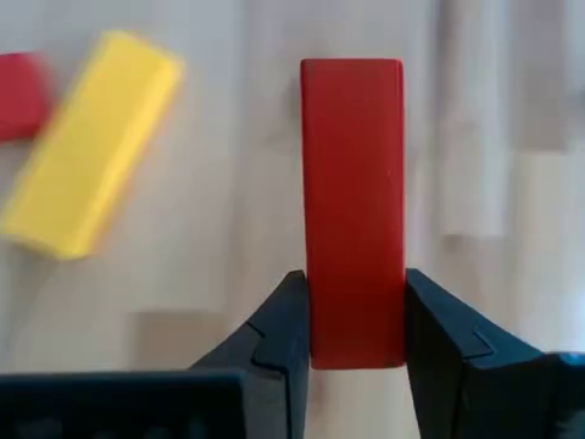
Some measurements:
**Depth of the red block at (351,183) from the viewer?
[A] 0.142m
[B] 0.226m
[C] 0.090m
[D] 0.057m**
C

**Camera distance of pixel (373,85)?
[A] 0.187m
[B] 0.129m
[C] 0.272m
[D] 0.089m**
D

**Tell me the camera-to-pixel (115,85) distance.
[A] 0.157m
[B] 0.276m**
A

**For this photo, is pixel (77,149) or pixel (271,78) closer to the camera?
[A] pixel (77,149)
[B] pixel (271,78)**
A

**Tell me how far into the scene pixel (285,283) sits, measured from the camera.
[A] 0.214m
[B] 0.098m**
B

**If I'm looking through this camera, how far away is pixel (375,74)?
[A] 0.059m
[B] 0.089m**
B

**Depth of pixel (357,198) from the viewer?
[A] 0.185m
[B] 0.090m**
B

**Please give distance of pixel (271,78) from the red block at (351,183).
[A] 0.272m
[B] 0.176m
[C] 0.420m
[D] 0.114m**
D

